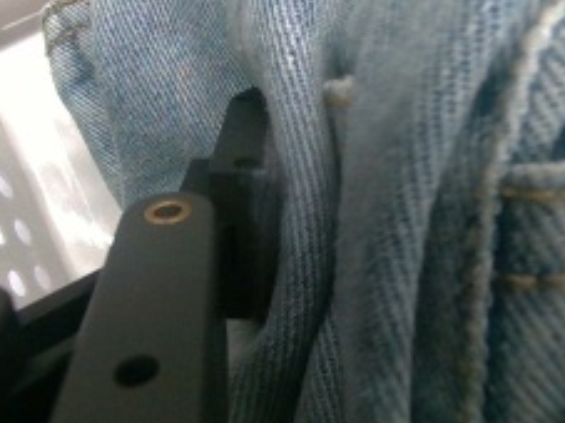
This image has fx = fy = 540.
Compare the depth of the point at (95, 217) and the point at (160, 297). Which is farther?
The more distant is the point at (95, 217).

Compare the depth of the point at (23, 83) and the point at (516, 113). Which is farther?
The more distant is the point at (23, 83).

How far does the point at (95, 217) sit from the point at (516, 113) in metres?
It comes to 0.167 m.

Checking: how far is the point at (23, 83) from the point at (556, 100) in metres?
Somewhere around 0.188 m.

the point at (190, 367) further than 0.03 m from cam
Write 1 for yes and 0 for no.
1

